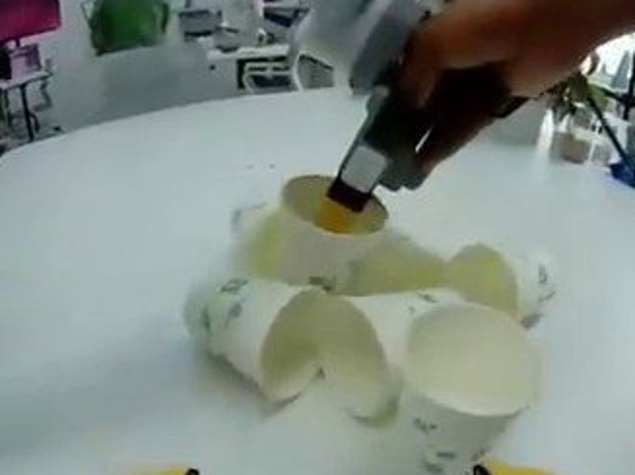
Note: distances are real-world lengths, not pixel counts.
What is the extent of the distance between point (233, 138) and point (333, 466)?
0.657m

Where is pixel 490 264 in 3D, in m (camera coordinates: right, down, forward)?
(0.129, 0.019, 0.288)

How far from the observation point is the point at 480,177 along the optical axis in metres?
0.611

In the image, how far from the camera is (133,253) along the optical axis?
1.334 feet

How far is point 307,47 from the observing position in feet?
0.784

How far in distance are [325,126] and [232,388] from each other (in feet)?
2.180

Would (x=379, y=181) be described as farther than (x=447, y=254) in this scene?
No

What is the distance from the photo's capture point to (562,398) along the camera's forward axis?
242 mm

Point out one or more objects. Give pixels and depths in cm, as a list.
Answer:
- upright cream paper cup [319,233]: 25.1 cm

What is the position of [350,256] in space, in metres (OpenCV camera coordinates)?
(0.021, 0.012, 0.260)

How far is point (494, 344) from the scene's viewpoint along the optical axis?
192 mm

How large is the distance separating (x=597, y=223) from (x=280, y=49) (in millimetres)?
2728

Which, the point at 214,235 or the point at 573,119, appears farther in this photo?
the point at 573,119

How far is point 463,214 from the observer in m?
0.490

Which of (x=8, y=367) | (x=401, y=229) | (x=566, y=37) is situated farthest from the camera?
(x=401, y=229)

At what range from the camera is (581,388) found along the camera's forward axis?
0.247 metres

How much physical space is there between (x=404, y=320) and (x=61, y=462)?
238 millimetres

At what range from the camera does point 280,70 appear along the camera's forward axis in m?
2.656
